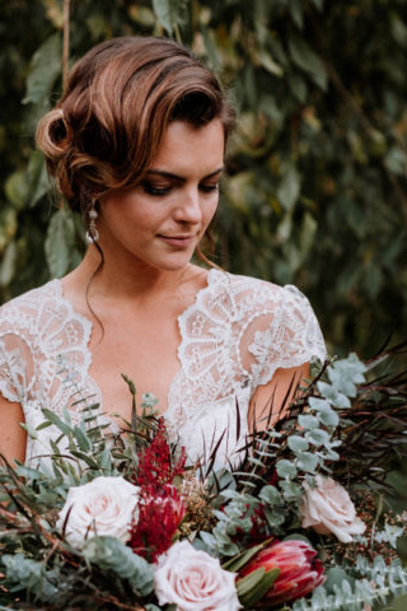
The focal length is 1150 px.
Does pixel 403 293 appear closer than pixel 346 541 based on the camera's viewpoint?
No

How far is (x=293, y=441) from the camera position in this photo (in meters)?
1.31

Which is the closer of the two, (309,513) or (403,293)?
(309,513)

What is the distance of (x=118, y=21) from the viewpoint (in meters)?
2.45

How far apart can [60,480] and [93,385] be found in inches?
12.6

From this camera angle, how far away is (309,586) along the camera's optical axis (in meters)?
1.29

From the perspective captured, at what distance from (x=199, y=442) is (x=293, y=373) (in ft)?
0.71

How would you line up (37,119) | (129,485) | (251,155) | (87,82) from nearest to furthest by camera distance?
(129,485) < (87,82) < (37,119) < (251,155)

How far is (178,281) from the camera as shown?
5.95 ft

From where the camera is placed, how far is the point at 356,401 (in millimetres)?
1392

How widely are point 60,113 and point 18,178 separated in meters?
0.55

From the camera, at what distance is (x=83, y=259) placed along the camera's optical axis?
2064 millimetres

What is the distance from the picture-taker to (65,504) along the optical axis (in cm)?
128

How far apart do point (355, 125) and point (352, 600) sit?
5.87ft

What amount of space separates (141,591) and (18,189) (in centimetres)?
120

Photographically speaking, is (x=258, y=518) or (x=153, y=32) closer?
(x=258, y=518)

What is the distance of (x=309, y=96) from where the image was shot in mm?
2827

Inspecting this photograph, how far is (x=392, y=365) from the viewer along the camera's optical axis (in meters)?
1.50

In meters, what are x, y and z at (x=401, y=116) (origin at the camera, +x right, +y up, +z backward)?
(0.50, 0.48, -3.01)

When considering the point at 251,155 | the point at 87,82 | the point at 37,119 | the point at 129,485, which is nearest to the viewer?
the point at 129,485

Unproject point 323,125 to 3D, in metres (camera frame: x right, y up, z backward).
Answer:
(0.29, 0.43, -2.86)

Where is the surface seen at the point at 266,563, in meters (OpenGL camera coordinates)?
(0.07, -0.29, -1.29)

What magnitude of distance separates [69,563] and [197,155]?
62 cm
